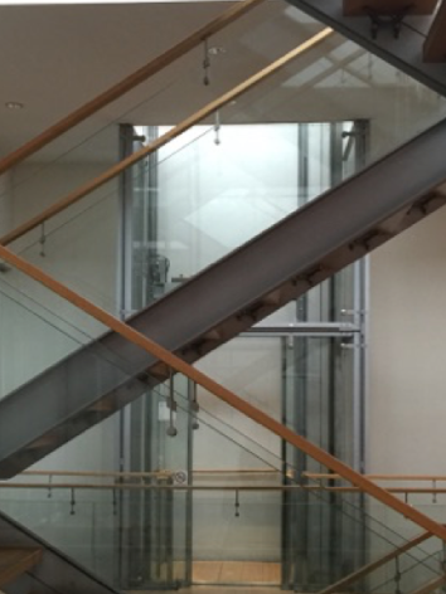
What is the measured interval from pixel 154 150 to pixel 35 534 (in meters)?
2.61

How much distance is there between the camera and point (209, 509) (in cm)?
408

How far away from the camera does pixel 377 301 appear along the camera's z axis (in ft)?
36.2

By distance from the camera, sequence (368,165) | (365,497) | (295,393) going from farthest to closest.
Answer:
(295,393) → (368,165) → (365,497)

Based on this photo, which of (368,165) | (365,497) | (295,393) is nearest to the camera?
(365,497)

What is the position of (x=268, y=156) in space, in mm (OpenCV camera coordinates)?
(216, -665, 5526)

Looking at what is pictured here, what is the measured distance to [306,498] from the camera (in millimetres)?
4020

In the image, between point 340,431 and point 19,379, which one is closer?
point 19,379

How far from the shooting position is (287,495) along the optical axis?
4.04 meters

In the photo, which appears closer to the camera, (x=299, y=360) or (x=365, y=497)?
(x=365, y=497)

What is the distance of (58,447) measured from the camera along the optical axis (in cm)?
391

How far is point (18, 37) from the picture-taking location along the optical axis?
341 inches

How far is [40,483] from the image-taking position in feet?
12.4

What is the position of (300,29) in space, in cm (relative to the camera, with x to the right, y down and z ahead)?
(36, -125, 548)

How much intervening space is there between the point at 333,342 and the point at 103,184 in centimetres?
473

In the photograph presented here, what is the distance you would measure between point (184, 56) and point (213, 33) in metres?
0.18

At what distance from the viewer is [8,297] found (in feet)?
14.1

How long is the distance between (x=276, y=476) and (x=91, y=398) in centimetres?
71

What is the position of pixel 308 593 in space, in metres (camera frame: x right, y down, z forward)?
(0.31, 1.07, 4.06)

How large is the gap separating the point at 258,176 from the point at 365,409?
209 inches

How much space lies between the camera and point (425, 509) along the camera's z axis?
923 centimetres

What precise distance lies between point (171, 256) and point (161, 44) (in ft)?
10.6

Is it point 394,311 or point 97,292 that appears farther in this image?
point 394,311
